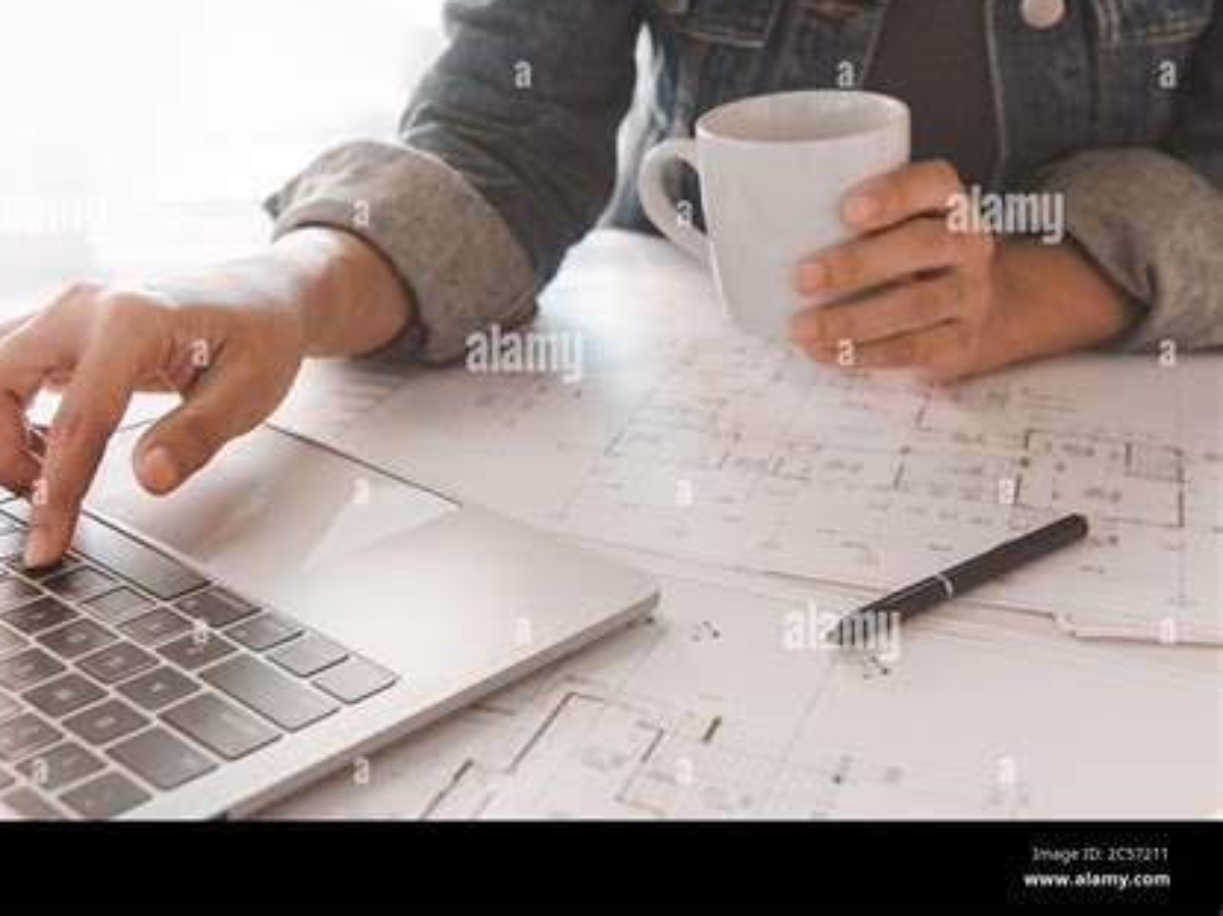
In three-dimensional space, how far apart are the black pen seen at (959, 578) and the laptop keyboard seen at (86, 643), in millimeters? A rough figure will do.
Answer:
344 millimeters
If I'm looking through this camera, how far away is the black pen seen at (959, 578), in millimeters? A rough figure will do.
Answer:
1041 millimeters
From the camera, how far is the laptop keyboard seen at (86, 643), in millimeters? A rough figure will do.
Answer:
988 millimeters
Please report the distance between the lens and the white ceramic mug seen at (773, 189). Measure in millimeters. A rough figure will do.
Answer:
1154 millimeters
